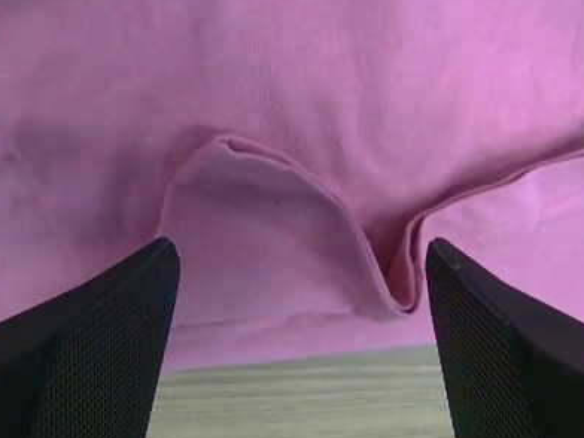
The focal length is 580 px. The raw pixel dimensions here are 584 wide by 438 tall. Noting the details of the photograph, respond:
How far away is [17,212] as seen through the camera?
16.4 centimetres

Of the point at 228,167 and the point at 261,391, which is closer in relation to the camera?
the point at 228,167

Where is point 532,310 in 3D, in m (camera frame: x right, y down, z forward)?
(0.040, 0.015, 0.095)

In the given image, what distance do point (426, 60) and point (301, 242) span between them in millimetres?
65

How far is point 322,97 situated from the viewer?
0.16 meters

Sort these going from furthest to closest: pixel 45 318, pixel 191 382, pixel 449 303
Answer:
1. pixel 191 382
2. pixel 449 303
3. pixel 45 318

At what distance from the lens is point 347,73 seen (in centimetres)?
16.3

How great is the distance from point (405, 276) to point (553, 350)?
0.326 feet

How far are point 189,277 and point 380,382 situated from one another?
0.10 meters

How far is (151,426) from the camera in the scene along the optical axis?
20.7 centimetres

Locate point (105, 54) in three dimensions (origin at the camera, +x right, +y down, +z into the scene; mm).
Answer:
(-48, -43, 150)

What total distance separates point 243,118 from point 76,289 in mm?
72

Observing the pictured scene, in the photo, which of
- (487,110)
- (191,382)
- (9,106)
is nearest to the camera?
(9,106)

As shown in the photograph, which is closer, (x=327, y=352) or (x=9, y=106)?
(x=9, y=106)

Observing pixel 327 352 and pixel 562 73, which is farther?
pixel 327 352

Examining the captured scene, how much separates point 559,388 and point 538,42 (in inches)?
5.58

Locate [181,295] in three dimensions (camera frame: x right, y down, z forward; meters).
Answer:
(-0.033, 0.022, 0.176)

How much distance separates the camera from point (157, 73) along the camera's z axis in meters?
0.15

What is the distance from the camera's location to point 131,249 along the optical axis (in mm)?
172

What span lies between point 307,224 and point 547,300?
0.12m

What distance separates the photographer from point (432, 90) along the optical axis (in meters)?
0.17

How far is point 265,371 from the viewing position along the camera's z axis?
212 millimetres

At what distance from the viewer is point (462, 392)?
4.37 inches
